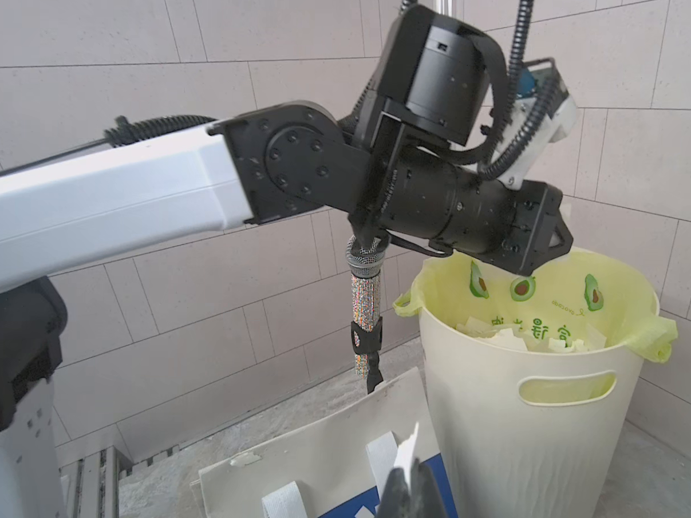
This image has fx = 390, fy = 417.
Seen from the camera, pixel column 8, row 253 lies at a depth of 240 millimeters.
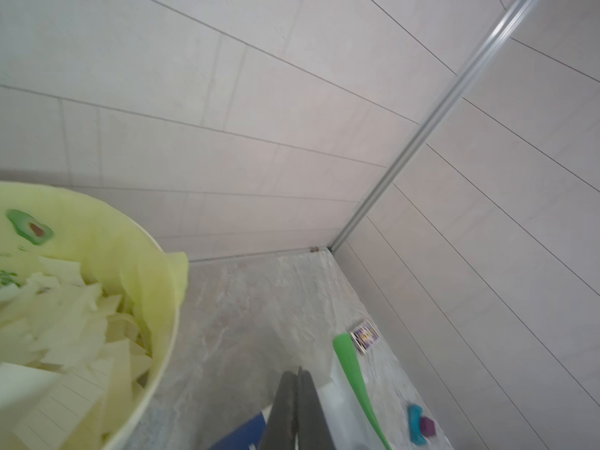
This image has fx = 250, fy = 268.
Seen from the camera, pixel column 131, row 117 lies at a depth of 359 millimeters.
